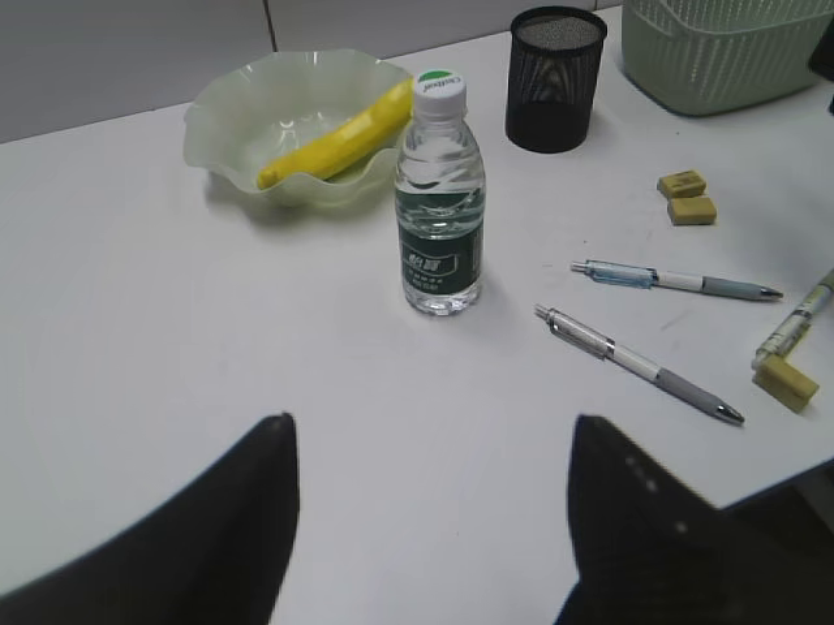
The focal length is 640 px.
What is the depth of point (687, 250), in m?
0.49
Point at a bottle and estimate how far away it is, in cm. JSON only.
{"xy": [441, 220], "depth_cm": 39.1}
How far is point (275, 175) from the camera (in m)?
0.51
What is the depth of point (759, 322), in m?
0.44
